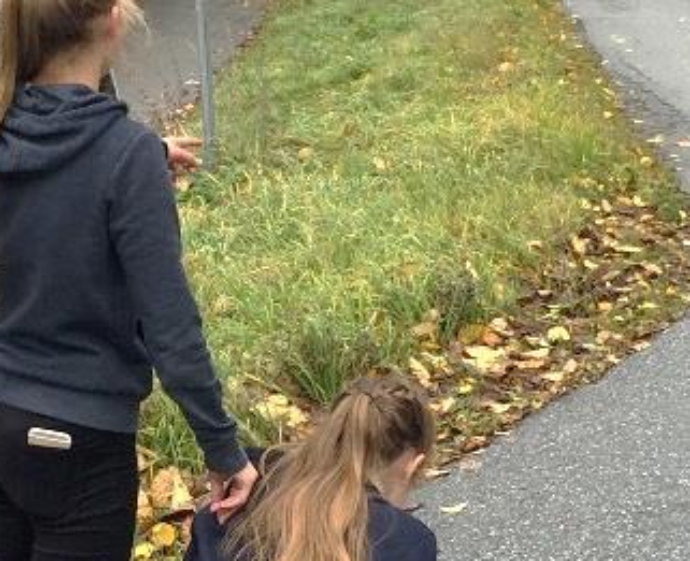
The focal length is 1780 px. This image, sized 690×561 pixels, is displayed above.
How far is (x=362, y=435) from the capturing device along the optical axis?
320 cm

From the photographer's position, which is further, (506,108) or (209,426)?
(506,108)

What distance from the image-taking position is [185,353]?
3.06 m

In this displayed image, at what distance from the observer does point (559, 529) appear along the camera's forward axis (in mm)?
5448

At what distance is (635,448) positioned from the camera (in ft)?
20.0

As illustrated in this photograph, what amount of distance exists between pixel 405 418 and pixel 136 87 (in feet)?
44.6

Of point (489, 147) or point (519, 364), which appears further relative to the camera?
point (489, 147)

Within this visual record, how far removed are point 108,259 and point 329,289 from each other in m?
4.44

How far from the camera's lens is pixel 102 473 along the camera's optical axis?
3.14m

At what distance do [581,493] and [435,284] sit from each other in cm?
198

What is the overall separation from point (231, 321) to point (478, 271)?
1176 mm

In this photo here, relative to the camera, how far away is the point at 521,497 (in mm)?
5745

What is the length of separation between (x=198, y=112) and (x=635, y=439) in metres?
9.50

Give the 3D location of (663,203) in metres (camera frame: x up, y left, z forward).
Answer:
(0.41, -1.67, 9.56)

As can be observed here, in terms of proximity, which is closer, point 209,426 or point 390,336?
point 209,426

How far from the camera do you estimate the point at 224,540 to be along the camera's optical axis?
3.22 metres

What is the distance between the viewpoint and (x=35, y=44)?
3099 mm

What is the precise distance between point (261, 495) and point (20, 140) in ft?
2.54

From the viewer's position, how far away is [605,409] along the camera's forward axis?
6524 millimetres

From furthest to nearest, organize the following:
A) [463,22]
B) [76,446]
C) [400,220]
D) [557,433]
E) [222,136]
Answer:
[463,22]
[222,136]
[400,220]
[557,433]
[76,446]

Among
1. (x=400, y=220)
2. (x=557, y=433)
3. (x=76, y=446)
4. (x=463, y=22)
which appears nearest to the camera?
(x=76, y=446)

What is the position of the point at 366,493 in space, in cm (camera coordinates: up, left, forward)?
(-38, -4, 319)

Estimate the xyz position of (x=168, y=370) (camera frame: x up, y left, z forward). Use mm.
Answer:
(-156, 304, 3056)
